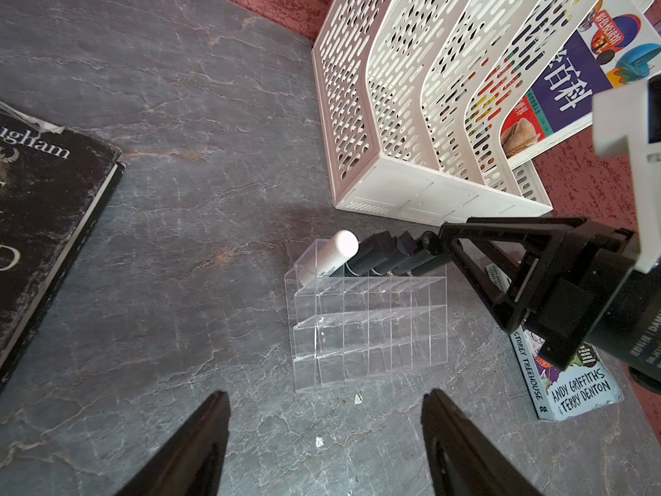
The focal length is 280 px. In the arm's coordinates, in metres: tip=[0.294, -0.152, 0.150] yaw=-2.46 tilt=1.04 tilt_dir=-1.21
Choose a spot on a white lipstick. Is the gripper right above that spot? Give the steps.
White lipstick: pixel (338, 253)
Spot straight below the gripper: (235, 404)
Gap right in the image: about 0.037 m
Gap up in the image: about 0.086 m
Image right, in the arm's axes = (cos(yaw), sin(yaw)) = (cos(-2.46), sin(-2.46)) = (-0.777, -0.630)
Image up, in the arm's axes = (-sin(yaw), cos(yaw)) = (0.630, -0.777)
Move = gap right * image right + gap up * image up = 0.037 * (-0.777, -0.630) + 0.086 * (0.630, -0.777) = (0.025, -0.090) m
New position = tip + move = (0.294, -0.152) + (0.025, -0.090) = (0.319, -0.242) m
Length of the move = sqrt(0.025^2 + (-0.090)^2) = 0.093 m
Lined up (within 0.02 m)? 0.093 >= 0.02, so no
